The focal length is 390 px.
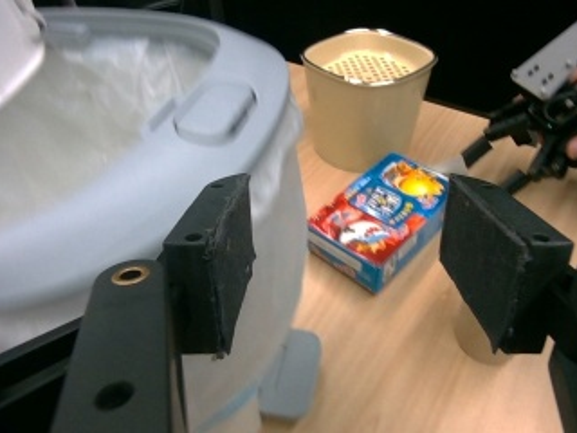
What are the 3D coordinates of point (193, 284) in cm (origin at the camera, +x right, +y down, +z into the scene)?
(-1.8, 1.3, 7.8)

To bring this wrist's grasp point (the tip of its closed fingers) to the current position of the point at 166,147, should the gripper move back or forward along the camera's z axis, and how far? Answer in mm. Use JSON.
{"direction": "forward", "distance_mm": 20}

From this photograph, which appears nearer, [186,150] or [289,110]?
[186,150]

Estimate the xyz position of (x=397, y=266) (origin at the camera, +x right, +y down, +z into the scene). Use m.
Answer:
(0.107, 0.049, 0.378)

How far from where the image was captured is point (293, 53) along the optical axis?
1.46 metres

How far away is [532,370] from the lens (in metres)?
0.31

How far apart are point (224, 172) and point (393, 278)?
0.30 metres

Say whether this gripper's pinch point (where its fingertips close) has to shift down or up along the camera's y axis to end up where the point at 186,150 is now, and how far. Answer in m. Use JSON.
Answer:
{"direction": "up", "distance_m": 0.023}

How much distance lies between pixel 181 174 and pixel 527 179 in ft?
1.34

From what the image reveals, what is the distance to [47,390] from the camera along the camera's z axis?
6.6 centimetres

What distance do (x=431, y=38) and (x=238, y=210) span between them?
1174 mm

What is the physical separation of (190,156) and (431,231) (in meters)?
0.34

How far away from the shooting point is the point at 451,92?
3.655ft

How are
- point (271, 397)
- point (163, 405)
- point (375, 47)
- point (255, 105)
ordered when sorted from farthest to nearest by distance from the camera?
point (375, 47) > point (271, 397) > point (255, 105) > point (163, 405)

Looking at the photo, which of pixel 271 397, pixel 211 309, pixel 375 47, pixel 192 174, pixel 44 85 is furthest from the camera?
pixel 375 47

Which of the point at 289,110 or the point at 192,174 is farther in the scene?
the point at 289,110

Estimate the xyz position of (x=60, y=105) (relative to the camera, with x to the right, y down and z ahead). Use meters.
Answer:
(-0.141, -0.069, 0.255)

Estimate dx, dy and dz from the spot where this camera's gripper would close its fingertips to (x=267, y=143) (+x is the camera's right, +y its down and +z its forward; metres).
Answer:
(-0.027, -0.028, 0.033)

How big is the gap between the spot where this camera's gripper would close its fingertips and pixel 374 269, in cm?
25.5

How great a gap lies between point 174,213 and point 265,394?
21.8 cm

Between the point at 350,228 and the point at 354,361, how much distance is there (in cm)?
12.5

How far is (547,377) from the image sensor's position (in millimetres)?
304

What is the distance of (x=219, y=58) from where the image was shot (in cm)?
17.5

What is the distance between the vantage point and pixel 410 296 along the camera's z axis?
37.0 cm

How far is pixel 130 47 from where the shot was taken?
233 mm

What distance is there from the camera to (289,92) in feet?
0.55

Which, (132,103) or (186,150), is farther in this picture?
(132,103)
